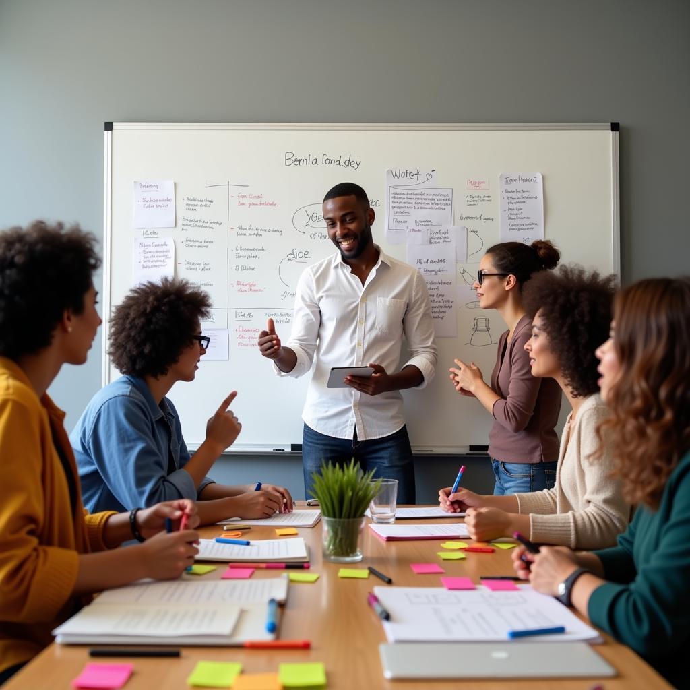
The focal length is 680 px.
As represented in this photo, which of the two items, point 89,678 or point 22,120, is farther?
point 22,120

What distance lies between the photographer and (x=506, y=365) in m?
2.76

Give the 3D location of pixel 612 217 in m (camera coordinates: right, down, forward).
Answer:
(1.30, -0.62, 3.30)

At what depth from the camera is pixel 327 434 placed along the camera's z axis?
9.95 ft

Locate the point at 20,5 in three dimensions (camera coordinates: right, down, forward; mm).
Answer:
(-1621, -1698, 3396)

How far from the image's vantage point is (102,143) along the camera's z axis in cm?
339

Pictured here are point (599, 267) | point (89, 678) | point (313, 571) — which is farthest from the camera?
point (599, 267)

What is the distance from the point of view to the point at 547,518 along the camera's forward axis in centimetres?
160

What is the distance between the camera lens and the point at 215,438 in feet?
6.63

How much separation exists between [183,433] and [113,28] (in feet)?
6.69

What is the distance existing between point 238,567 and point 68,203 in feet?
8.40

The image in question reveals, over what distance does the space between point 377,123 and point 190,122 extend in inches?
36.1

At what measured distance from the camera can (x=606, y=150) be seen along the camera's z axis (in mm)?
3299

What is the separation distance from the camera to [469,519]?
1.61m

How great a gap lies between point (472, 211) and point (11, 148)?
2.32m

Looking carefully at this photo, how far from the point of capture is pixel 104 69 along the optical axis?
11.1 ft

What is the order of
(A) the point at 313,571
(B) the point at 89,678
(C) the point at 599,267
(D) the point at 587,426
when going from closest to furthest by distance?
(B) the point at 89,678 < (A) the point at 313,571 < (D) the point at 587,426 < (C) the point at 599,267

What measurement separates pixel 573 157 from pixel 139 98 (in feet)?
7.06

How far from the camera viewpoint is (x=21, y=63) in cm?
340

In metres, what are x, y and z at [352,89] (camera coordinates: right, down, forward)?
(0.04, -1.25, 3.33)

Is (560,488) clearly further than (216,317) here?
No

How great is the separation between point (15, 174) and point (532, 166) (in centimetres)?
256
